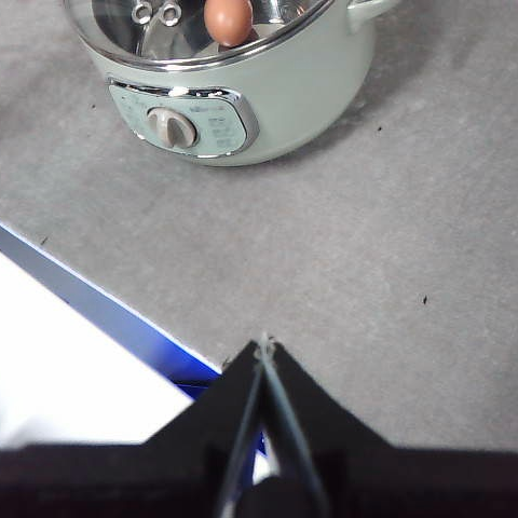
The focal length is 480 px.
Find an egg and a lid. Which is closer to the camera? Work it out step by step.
Egg: pixel (228, 16), depth ≈ 40.8 cm
Lid: pixel (160, 35), depth ≈ 45.6 cm
Compare the depths: 40.8 < 45.6
Closer: egg
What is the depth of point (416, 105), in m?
0.439
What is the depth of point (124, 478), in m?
0.053
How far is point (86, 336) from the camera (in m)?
0.409
